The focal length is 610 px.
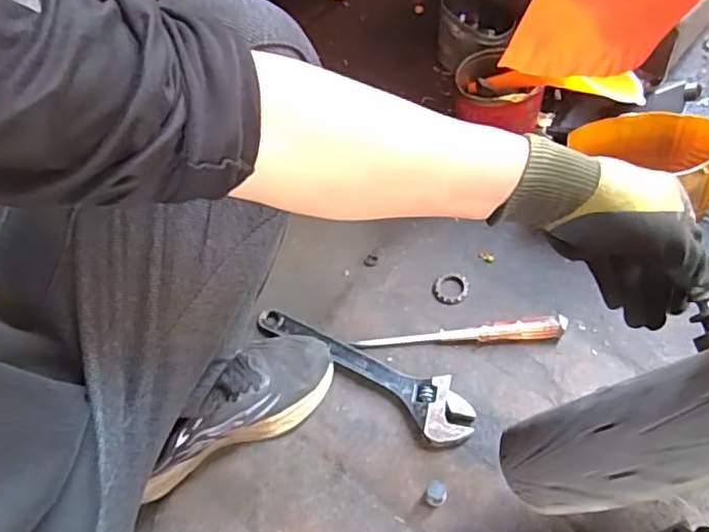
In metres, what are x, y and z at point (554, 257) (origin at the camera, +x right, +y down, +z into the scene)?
(0.269, -0.012, 0.783)

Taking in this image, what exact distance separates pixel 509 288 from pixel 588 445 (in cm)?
47.4

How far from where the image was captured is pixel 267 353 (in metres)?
0.686

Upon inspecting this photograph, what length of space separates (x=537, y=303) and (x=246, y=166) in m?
0.499

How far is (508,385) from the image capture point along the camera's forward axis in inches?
27.15

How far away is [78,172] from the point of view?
31.7 cm

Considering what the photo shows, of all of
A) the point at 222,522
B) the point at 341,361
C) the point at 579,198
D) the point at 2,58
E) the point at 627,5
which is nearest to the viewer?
the point at 627,5

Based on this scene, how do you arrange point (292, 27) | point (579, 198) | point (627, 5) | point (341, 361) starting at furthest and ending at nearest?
point (341, 361)
point (292, 27)
point (579, 198)
point (627, 5)

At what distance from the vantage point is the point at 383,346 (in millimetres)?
730

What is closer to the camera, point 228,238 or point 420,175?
point 420,175

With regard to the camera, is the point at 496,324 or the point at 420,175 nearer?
the point at 420,175

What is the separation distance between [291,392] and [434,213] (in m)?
0.326

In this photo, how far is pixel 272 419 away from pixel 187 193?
36.9 cm

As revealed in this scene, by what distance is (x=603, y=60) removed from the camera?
155 mm

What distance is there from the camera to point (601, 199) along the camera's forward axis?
0.376 metres

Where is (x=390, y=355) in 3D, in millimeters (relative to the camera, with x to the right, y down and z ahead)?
(45, 108, 728)

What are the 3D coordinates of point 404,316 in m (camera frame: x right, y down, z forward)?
(0.064, 0.063, 0.754)

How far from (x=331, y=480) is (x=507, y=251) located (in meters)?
0.371

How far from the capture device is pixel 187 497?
0.659 m

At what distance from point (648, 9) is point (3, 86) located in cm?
23.5

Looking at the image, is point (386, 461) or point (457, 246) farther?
point (457, 246)

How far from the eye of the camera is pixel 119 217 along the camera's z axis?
413 mm

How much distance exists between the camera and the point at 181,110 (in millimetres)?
315
